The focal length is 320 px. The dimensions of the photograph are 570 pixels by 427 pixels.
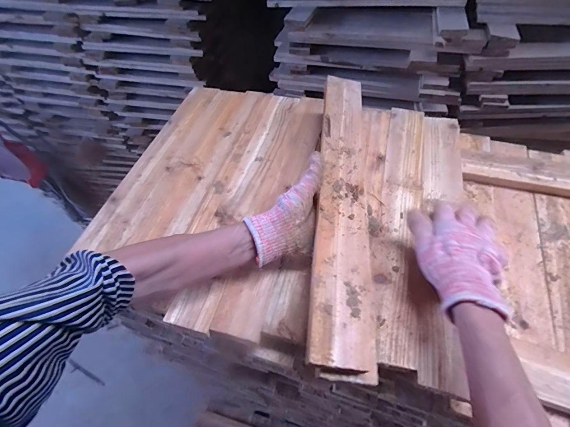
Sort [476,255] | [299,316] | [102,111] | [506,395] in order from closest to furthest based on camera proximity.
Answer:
[506,395] < [476,255] < [299,316] < [102,111]

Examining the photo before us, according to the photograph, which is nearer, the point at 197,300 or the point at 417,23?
the point at 197,300

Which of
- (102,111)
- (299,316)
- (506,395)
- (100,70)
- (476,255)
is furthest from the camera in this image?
(102,111)

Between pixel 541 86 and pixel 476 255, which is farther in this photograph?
pixel 541 86

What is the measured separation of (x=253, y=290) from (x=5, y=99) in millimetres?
1983

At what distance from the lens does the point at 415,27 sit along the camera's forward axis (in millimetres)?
831

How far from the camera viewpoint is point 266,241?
0.397 metres

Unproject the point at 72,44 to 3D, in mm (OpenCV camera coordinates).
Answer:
(-869, -688, 1317)

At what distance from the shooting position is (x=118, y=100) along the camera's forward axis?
147.2 cm

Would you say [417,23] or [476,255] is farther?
[417,23]

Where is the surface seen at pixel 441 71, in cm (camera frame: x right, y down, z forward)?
(40.0, -36.3, 82.2)

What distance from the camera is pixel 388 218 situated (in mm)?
483

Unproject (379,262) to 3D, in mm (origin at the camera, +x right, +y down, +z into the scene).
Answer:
(128, 66, 440)

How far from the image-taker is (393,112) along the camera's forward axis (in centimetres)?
63.2

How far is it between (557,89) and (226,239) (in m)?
0.900

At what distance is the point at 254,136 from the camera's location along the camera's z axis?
0.615m

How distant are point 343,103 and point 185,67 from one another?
3.211 ft

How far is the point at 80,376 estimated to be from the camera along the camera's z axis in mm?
2264

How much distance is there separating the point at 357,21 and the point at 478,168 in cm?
54.6

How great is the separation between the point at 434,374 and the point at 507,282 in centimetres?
19.5

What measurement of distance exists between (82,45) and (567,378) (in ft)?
5.596

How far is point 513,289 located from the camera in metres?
0.448

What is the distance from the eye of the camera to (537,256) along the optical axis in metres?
0.477
